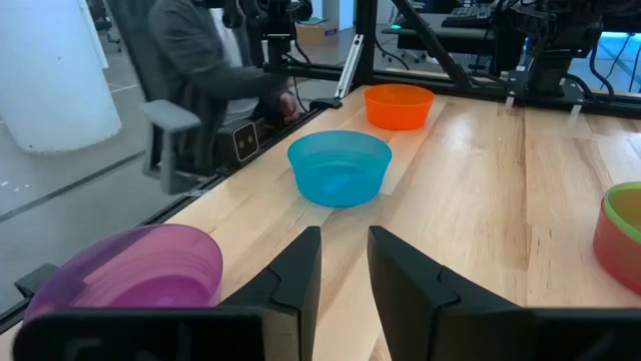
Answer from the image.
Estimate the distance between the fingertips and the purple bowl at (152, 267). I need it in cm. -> 22.4 cm
